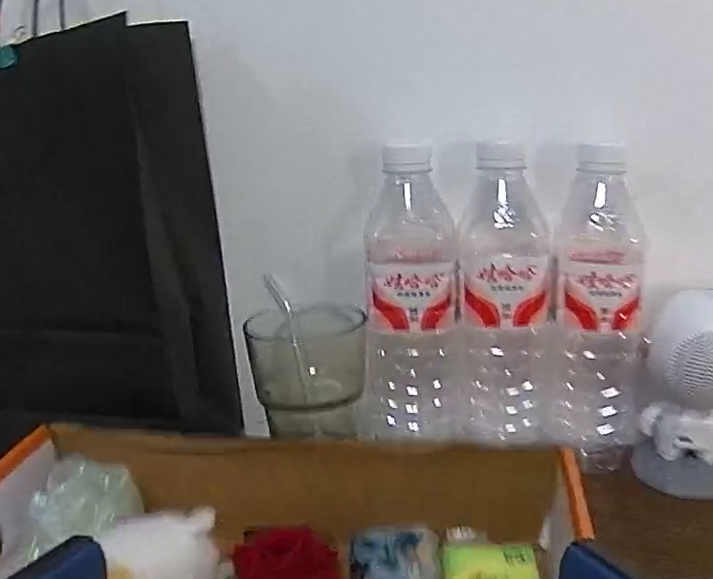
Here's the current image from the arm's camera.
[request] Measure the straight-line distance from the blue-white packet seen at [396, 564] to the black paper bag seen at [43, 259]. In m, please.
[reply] ~0.296 m
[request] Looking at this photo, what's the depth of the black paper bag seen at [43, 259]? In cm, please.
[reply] 44.6 cm or so.
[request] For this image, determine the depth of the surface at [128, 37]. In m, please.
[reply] Looks like 0.397 m.
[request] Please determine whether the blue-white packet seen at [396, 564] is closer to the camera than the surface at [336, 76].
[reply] yep
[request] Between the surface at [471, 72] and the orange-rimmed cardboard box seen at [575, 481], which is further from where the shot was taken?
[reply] Farther: the surface at [471, 72]
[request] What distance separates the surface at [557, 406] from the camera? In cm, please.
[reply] It's about 47.0 cm away.
